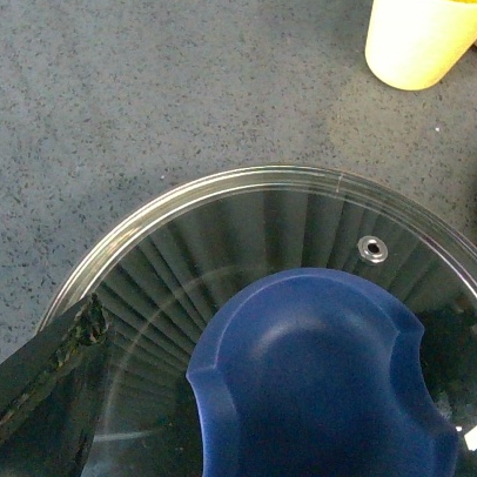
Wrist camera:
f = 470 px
Query: Where does the knob sit relative to the end effector, in its frame, along all three axes?
Result: Right: 0.007 meters; down: 0.018 meters; back: 0.007 meters.
